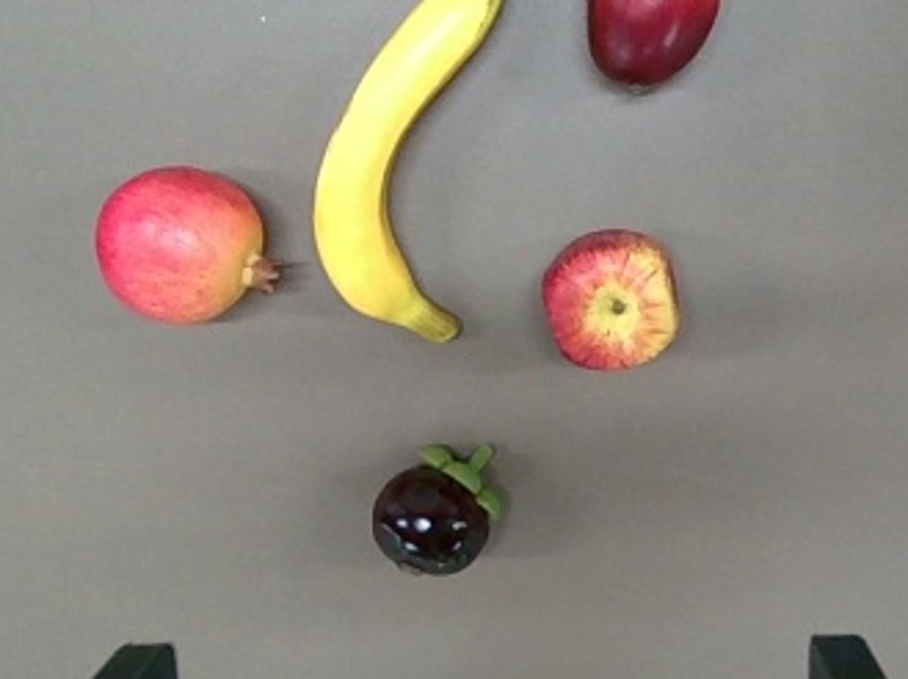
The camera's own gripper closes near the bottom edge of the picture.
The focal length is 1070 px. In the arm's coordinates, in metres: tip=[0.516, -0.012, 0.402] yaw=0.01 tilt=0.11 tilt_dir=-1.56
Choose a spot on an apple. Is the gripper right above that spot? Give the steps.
Apple: pixel (605, 282)
Spot straight below the gripper: (548, 226)
Error right in the image ≈ 0.029 m
Error up in the image ≈ -0.018 m
Image right, in the arm's axes = (cos(yaw), sin(yaw)) = (cos(0.01), sin(0.01)) = (1.000, 0.010)
Image up, in the arm's axes = (-sin(yaw), cos(yaw)) = (-0.010, 1.000)
Move = error right * image right + error up * image up = 0.029 * (1.000, 0.010) + (-0.018) * (-0.010, 1.000) = (0.029, -0.018) m
Goal = tip + move = (0.516, -0.012) + (0.029, -0.018) = (0.545, -0.030) m
Distance to move = sqrt(0.029^2 + (-0.018)^2) = 0.034 m
Lined up (within 0.02 m)? 0.034 >= 0.02, so no
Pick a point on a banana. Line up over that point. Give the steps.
Banana: pixel (445, 26)
Spot straight below the gripper: (548, 226)
Error right in the image ≈ -0.046 m
Error up in the image ≈ 0.104 m
Image right, in the arm's axes = (cos(yaw), sin(yaw)) = (cos(0.01), sin(0.01)) = (1.000, 0.010)
Image up, in the arm's axes = (-sin(yaw), cos(yaw)) = (-0.010, 1.000)
Move = error right * image right + error up * image up = -0.046 * (1.000, 0.010) + 0.104 * (-0.010, 1.000) = (-0.047, 0.104) m
Goal = tip + move = (0.516, -0.012) + (-0.047, 0.104) = (0.469, 0.092) m
Distance to move = sqrt((-0.047)^2 + 0.104^2) = 0.114 m
Lined up before moving (within 0.02 m)? 0.114 >= 0.02, so no
